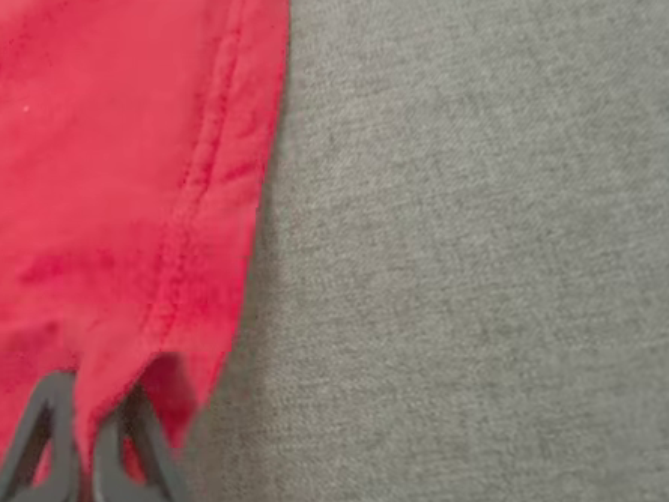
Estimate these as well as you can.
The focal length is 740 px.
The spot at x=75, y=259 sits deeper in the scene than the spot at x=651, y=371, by 25 millimetres.
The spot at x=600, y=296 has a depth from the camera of 151 millimetres.
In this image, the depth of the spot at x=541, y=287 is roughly 154 millimetres.
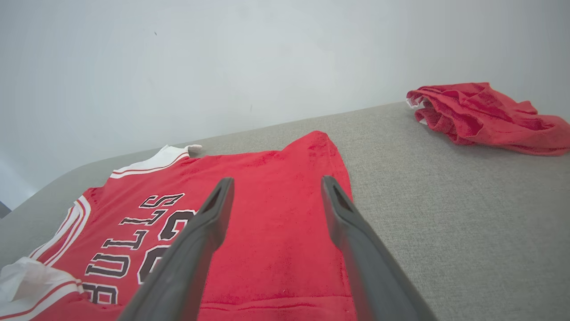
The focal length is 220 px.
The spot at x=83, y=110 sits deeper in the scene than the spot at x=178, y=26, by 145 millimetres.
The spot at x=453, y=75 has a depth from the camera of 551 millimetres.
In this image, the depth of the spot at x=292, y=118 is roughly 650 millimetres.
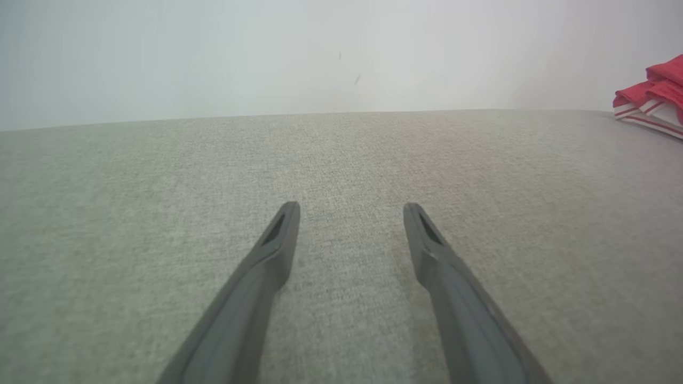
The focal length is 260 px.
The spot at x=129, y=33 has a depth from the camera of 327 millimetres.
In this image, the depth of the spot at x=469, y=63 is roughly 501 millimetres.
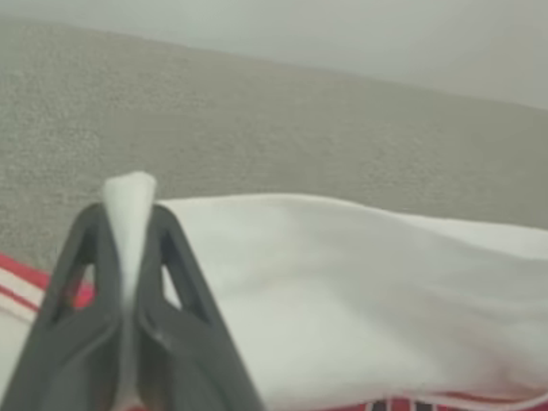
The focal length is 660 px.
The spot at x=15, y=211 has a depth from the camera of 206 millimetres.
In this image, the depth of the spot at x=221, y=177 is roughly 281 millimetres.
